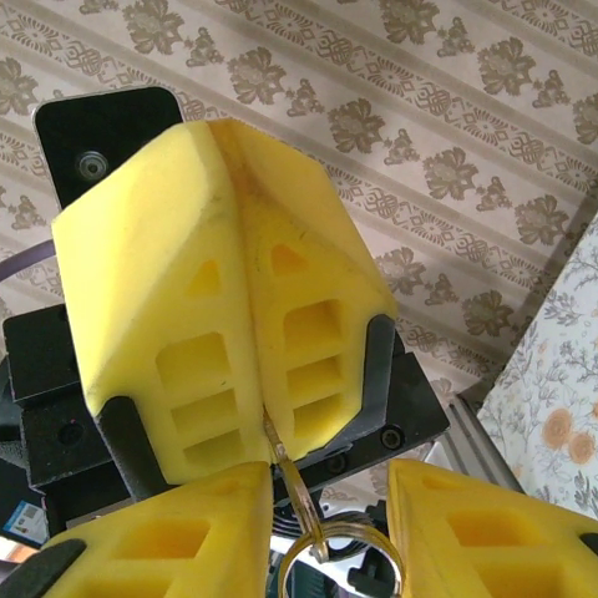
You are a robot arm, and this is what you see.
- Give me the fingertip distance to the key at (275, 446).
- 1.6 cm
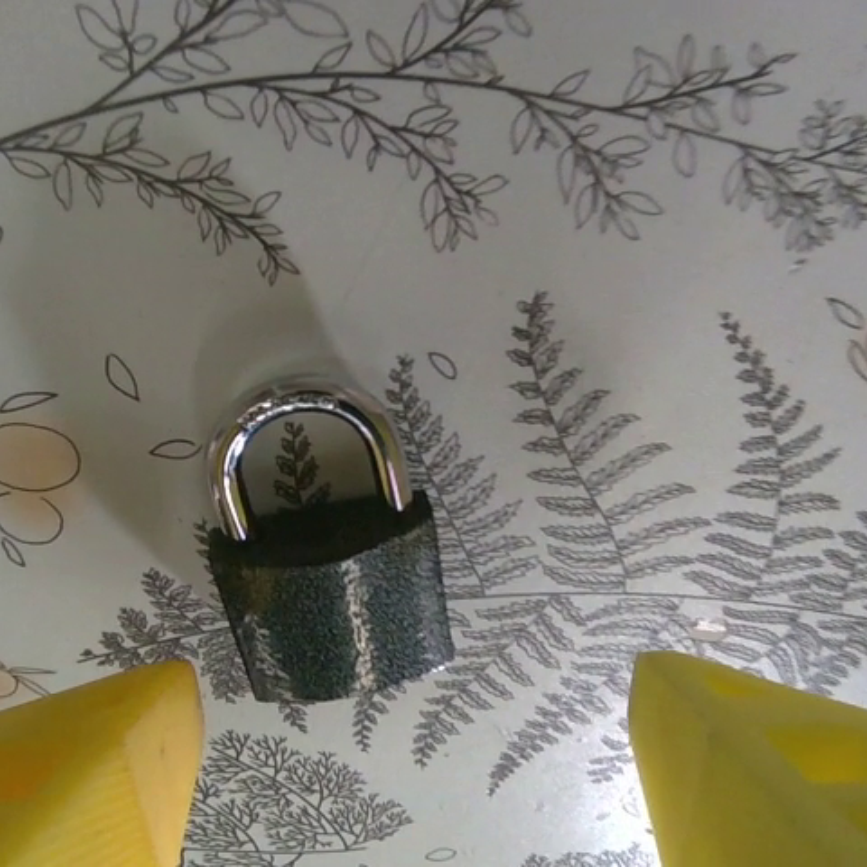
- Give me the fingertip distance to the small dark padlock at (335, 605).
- 1.6 cm
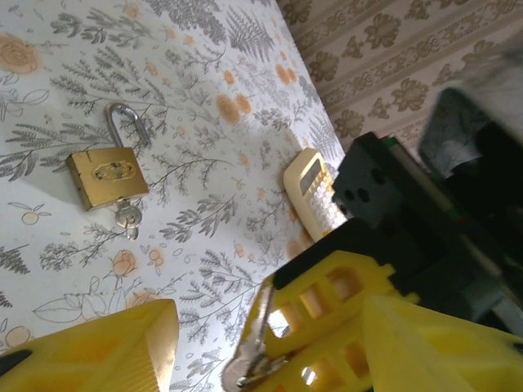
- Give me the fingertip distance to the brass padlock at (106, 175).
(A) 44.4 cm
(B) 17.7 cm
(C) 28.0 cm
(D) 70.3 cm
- (B)
